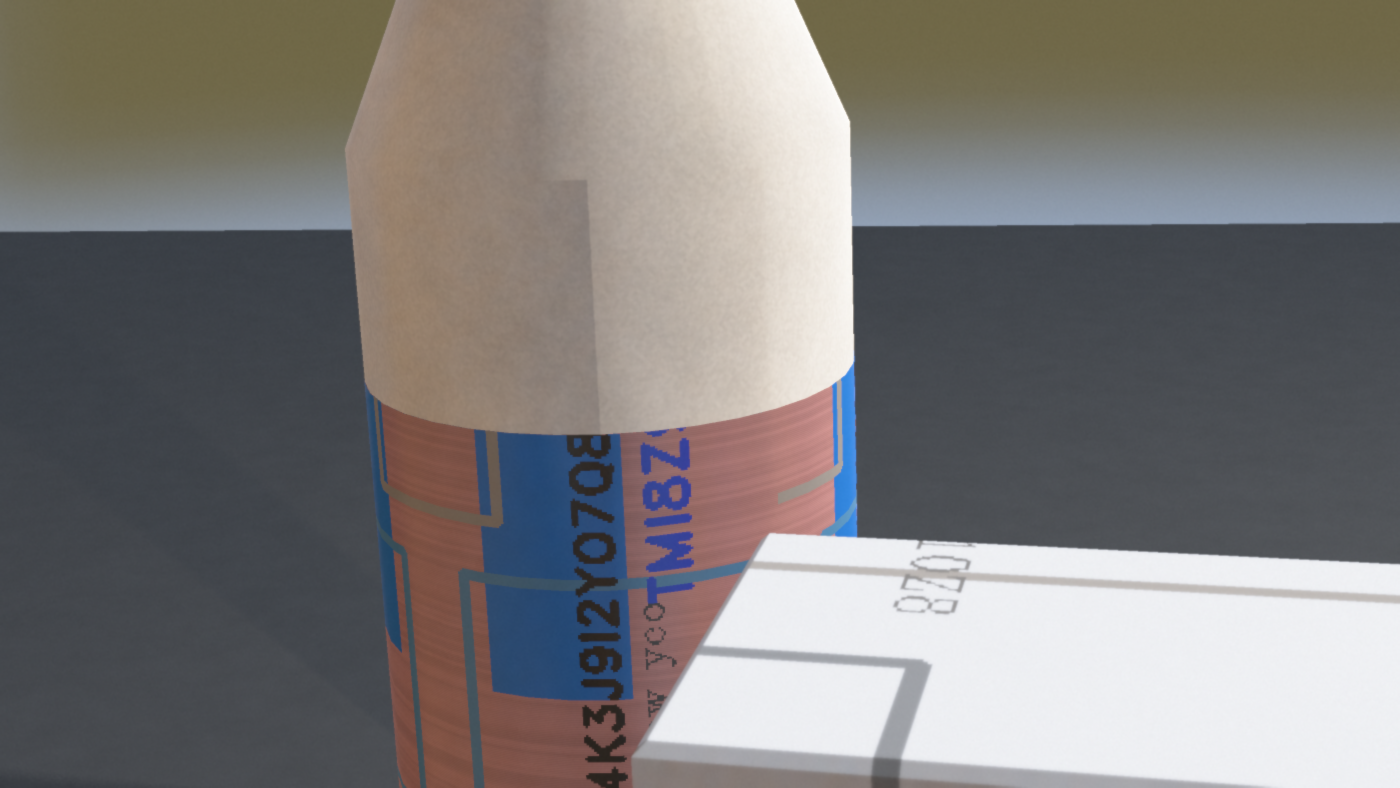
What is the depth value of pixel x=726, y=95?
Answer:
Its depth is about 288 millimetres.
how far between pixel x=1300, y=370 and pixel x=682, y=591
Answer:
Around 3321 millimetres.
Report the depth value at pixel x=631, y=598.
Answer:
299 millimetres or so.
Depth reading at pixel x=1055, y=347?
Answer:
Estimated at 3659 millimetres.
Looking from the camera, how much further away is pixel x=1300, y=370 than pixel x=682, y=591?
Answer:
I'd say 3168 millimetres.
